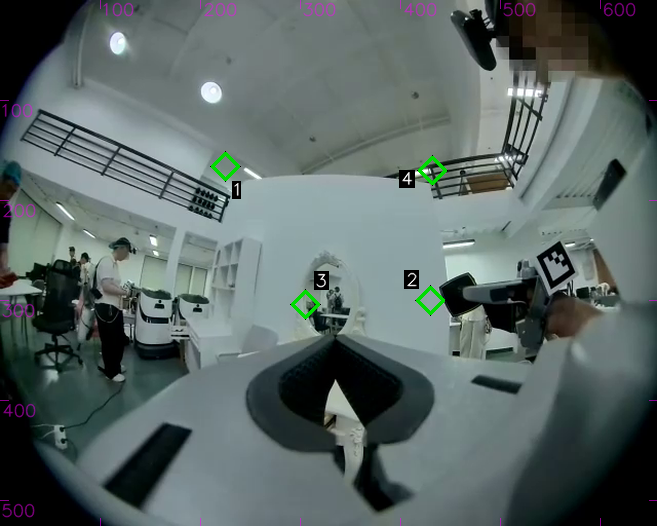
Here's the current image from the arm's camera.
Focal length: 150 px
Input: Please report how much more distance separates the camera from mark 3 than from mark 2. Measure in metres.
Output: ~0.47 m.
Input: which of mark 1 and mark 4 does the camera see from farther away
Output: Mark 1.
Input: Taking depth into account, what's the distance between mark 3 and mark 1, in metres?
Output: ~5.18 m.
